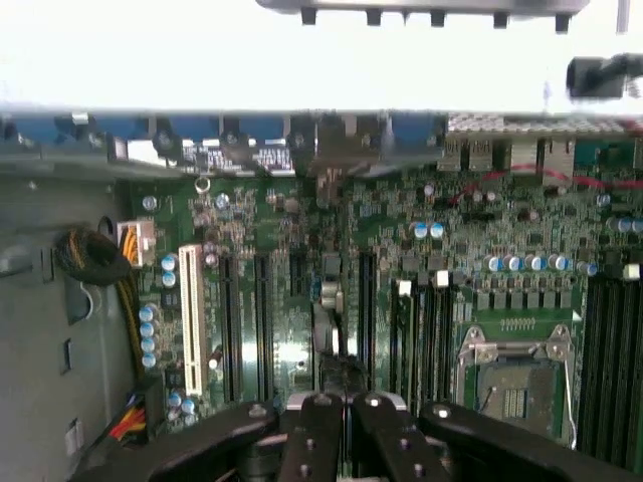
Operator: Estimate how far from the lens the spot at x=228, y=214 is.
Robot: 0.23 m
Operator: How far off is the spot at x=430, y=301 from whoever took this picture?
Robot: 0.24 m
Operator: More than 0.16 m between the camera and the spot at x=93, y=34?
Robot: no
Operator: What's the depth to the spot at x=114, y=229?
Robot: 0.22 m
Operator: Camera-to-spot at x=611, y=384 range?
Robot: 0.25 m
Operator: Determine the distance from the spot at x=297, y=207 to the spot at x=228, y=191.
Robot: 0.04 m
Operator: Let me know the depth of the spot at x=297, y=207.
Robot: 0.23 m
